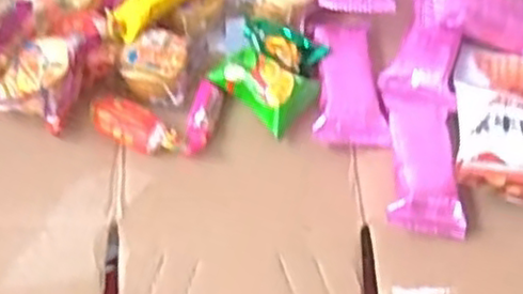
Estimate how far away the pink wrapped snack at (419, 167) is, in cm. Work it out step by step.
Edges: (422, 99), (428, 235)
Actual span ≈ 7.9 cm
Apparent span = √((428 - 422)² + (235 - 99)²) = 136 px
Focal length ≈ 730 px
Depth = focal length × actual span / apparent span = 730 × 7.9 / 136 = 42.4 cm
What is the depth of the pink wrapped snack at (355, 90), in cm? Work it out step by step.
Edges: (347, 16), (347, 147)
Actual span ≈ 8.0 cm
Apparent span = 147 - 16 = 131 px
Depth = focal length × actual span / apparent span = 730 × 8.0 / 131 = 44.6 cm
